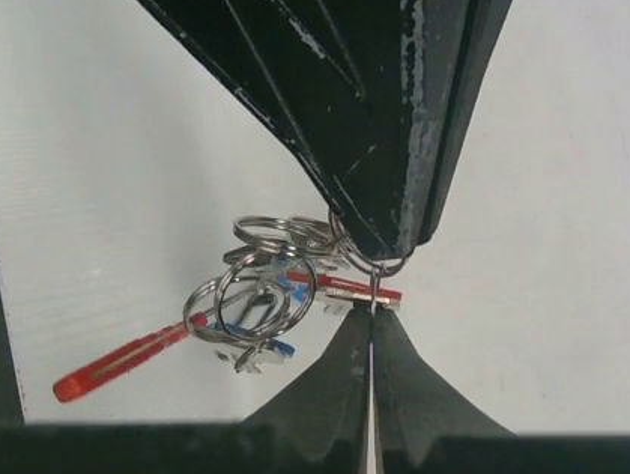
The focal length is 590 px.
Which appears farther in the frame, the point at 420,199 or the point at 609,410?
the point at 609,410

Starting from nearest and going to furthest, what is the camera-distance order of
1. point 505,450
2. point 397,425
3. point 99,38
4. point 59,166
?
point 505,450
point 397,425
point 59,166
point 99,38

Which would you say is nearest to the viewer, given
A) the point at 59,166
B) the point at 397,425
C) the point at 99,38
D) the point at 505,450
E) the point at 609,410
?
the point at 505,450

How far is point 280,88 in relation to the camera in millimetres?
112

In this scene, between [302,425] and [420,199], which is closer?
[302,425]

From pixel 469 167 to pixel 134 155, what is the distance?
214 millimetres

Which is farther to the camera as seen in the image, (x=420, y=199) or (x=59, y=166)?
(x=59, y=166)

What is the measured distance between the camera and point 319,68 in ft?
0.335

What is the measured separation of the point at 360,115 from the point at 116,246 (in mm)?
237

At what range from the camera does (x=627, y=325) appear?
41.9 centimetres

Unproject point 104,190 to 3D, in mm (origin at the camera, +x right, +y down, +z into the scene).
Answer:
(-108, -24, 315)

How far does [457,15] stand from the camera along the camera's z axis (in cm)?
8.6

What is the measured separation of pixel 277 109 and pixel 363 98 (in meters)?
0.021

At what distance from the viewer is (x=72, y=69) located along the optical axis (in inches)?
12.71

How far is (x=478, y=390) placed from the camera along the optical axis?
366mm

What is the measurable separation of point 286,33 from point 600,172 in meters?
0.405

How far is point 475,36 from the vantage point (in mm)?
94

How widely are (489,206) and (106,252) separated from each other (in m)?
0.243

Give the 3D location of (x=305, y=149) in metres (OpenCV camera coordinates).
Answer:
(-0.002, -0.017, 0.117)

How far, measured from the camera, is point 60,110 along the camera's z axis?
1.038 ft

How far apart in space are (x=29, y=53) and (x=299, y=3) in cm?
27.1

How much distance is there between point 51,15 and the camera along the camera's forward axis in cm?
32.5

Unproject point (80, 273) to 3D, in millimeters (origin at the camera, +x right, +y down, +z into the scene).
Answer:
(-116, 18, 303)
